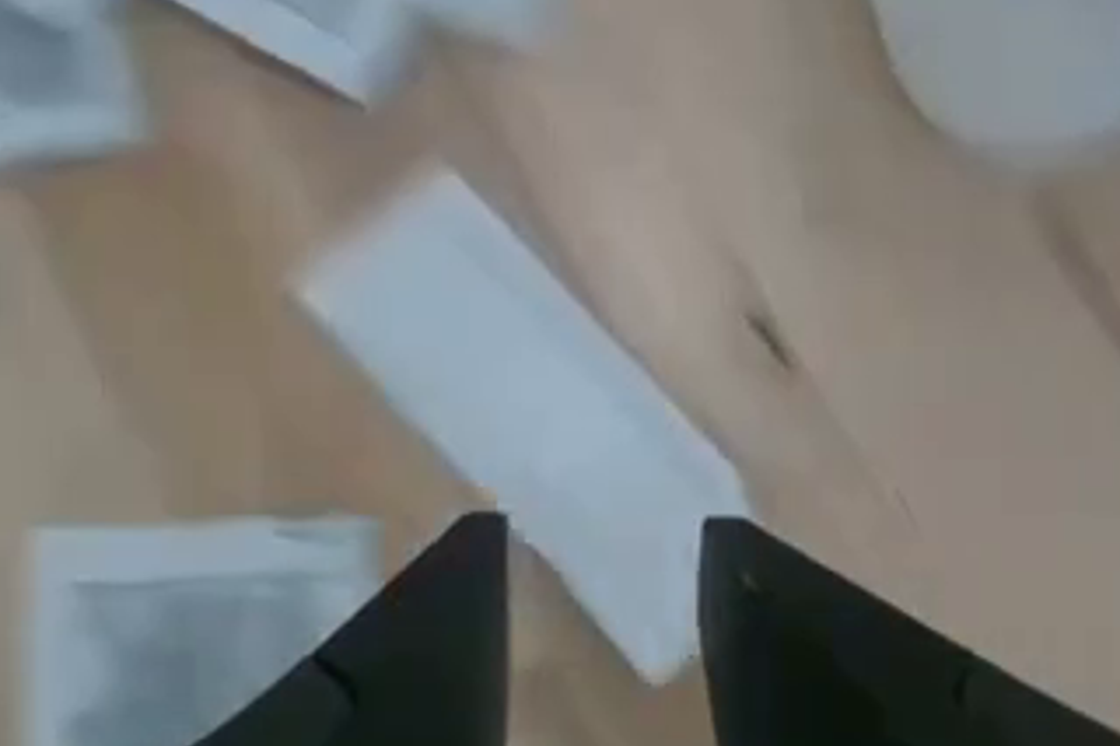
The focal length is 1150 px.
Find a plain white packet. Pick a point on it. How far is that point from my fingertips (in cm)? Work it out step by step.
Where the fingertips would meet: at (636, 555), depth: about 10.9 cm
Plain white packet: at (516, 408), depth: about 18.8 cm
Ahead = object depth - fingertip depth = 18.8 - 10.9 = 7.9 cm
Right of the fingertips: about -1.2 cm
Down from the fingertips: about -1.0 cm
Straight-line distance = sqrt(ahead^2 + right^2 + down^2) = sqrt(7.9^2 + (-1.2)^2 + (-1.0)^2) = 8.1 cm
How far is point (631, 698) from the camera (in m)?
0.18
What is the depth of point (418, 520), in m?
0.18
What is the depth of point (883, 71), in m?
0.20
